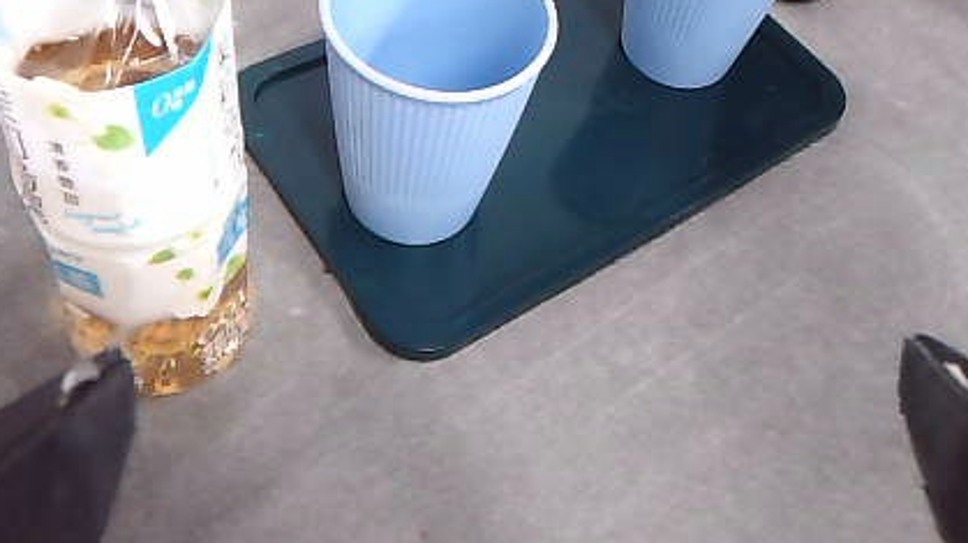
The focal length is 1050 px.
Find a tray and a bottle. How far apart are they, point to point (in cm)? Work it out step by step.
Tray: at (620, 155), depth ≈ 47.7 cm
Bottle: at (95, 17), depth ≈ 25.2 cm
Gap in the image plane ≈ 15.2 cm
Depth gap = 47.7 - 25.2 = 22.5 cm
Distance = sqrt(gap in the image plane^2 + depth gap^2) = sqrt(15.2^2 + 22.5^2) = 27.2 cm
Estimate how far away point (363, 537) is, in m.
0.358
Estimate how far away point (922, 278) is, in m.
0.465
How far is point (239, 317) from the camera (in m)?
0.374
